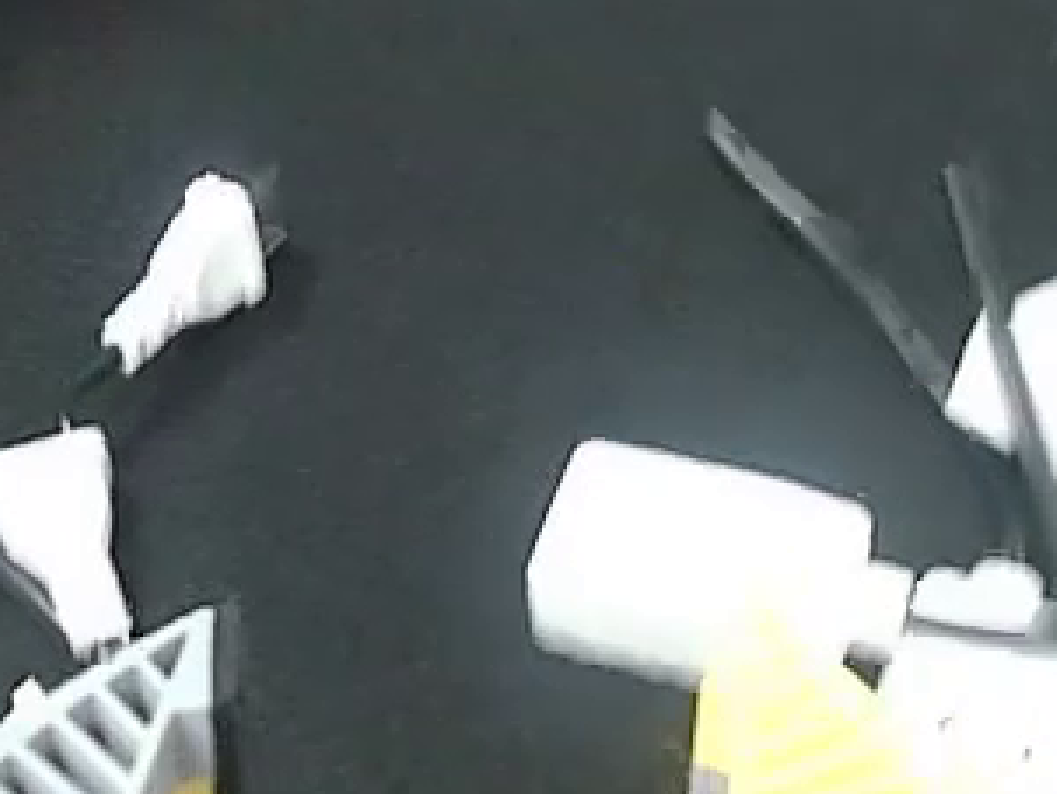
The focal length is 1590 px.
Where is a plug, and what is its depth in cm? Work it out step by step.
Location: (40, 491)
Edge pixels: (35, 443), (60, 627)
Size in pixels = sqrt((60 - 35)^2 + (627 - 443)^2) = 186 px
Real size ≈ 3.2 cm
Depth = focal length * real size / size in pixels = 1590 * 3.2 / 186 = 27.4 cm
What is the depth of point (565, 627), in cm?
25.6
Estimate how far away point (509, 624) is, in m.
0.258
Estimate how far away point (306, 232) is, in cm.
31.0
